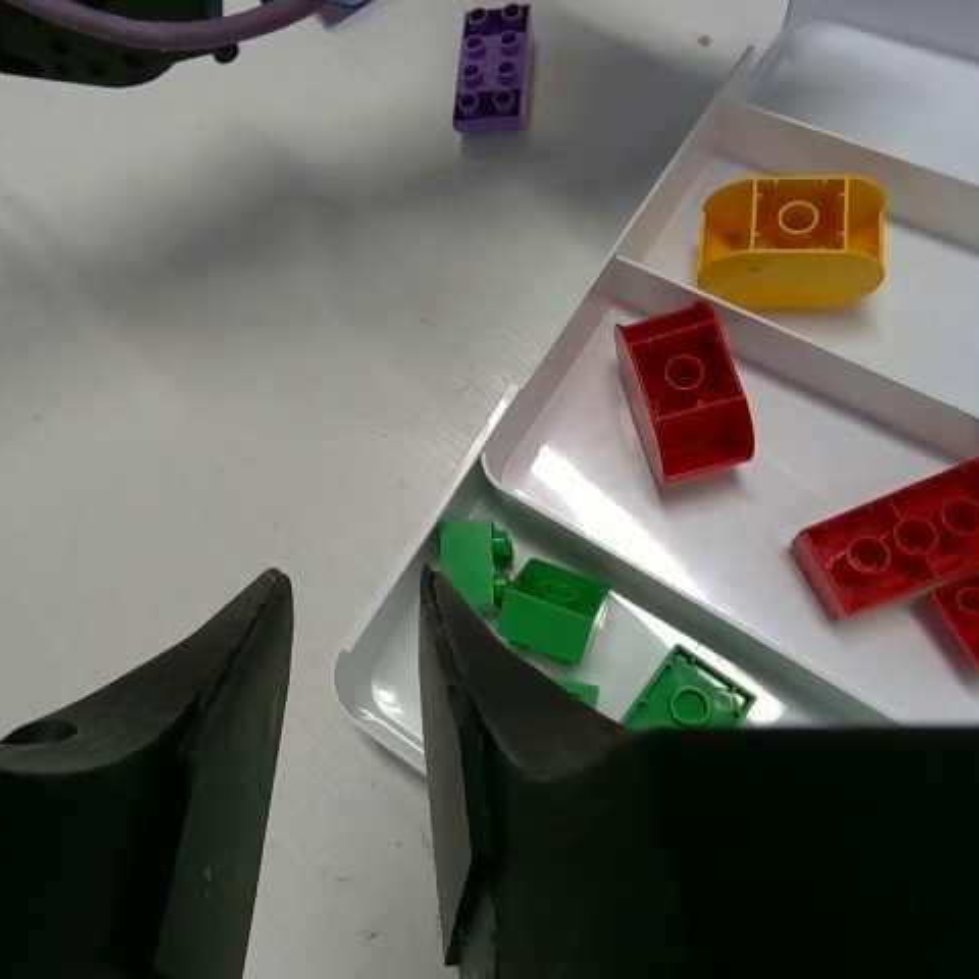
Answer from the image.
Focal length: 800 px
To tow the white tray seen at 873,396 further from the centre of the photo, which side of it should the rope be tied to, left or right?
right
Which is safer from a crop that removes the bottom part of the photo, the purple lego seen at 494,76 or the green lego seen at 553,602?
the purple lego
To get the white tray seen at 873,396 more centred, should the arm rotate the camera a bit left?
no
